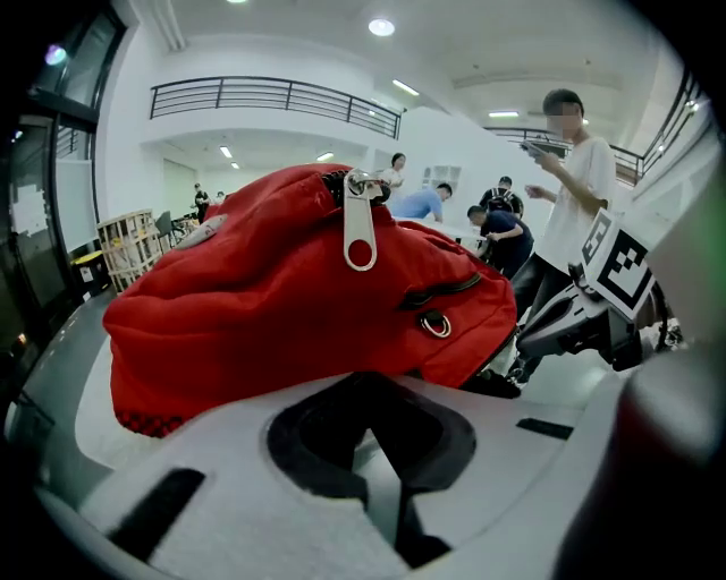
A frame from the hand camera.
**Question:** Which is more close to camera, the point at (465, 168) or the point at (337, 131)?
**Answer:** The point at (465, 168)

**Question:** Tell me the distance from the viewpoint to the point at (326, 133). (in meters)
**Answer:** Approximately 3.12 m

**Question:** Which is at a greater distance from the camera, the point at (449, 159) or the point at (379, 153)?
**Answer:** The point at (379, 153)

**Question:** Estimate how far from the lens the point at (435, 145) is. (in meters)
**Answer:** Approximately 3.02 m

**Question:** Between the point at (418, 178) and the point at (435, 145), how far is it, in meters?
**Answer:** Approximately 0.87 m

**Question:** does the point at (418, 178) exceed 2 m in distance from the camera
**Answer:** Yes

